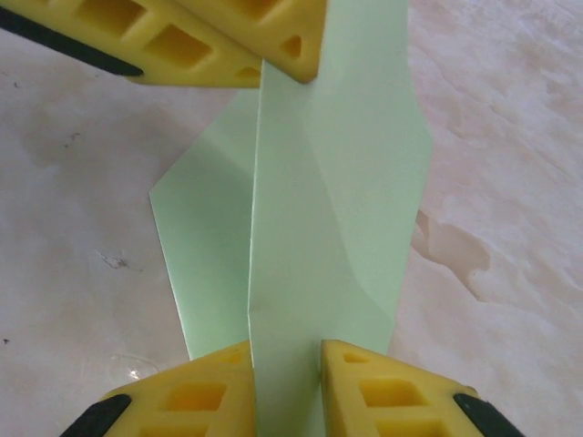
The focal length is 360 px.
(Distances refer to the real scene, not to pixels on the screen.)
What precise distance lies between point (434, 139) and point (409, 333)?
108mm

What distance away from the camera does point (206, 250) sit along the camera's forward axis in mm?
125

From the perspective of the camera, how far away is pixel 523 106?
0.226 m

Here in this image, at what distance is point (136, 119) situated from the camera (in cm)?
14.9

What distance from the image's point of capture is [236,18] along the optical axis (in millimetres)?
58

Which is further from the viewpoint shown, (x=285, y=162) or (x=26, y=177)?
(x=26, y=177)

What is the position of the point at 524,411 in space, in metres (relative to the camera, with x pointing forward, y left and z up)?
(0.120, -0.079, -0.064)

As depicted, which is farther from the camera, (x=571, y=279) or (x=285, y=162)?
(x=571, y=279)

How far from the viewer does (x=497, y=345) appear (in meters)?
0.131

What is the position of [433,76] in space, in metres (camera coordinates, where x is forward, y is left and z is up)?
(0.221, -0.088, 0.091)

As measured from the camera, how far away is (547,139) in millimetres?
212

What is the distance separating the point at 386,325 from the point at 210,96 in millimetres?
126

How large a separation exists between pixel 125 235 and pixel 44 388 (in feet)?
0.161

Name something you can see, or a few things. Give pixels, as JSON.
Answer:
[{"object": "paper", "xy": [337, 181]}]

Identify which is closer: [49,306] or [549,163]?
[49,306]

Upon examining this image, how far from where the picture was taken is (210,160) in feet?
0.480

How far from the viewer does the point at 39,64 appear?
153 millimetres

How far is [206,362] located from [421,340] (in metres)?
0.081
